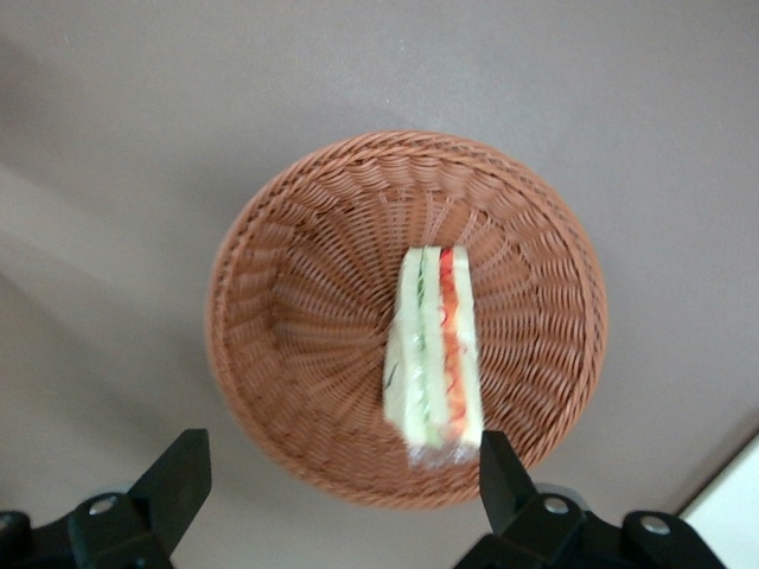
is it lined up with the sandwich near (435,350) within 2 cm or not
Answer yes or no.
No.
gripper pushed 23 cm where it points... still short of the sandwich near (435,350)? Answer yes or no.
No.
